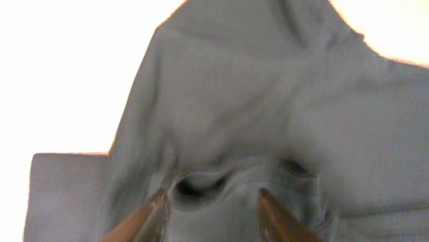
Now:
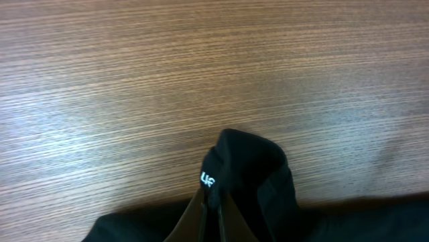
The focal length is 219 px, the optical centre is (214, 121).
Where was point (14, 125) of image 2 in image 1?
out of view
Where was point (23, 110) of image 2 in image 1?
out of view
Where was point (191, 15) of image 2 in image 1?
out of view
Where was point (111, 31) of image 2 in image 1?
out of view
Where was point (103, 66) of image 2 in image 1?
out of view
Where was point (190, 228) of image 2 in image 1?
on the gripper
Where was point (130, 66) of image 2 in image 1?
out of view
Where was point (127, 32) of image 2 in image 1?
out of view
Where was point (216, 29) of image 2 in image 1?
out of view
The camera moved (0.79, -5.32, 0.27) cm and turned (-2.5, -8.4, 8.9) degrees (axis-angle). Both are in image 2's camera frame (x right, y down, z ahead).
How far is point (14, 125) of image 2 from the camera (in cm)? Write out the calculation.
Match in image 1: out of view, so can't triangulate
Depth by eye ≈ 16.8 cm
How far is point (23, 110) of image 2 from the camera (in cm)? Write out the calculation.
Match in image 1: out of view, so can't triangulate
Depth by eye ≈ 16.9 cm
